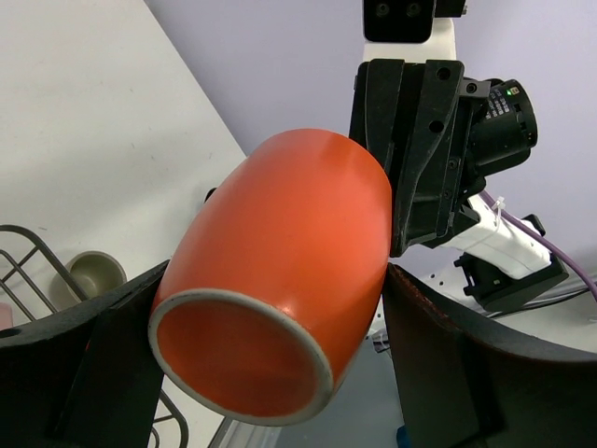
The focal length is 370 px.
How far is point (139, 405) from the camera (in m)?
0.10
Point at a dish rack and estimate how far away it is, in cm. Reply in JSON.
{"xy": [15, 270], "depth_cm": 36.2}
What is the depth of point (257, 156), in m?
0.15
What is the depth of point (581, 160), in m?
0.69
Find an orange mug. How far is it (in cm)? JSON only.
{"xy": [268, 294], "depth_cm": 9.4}
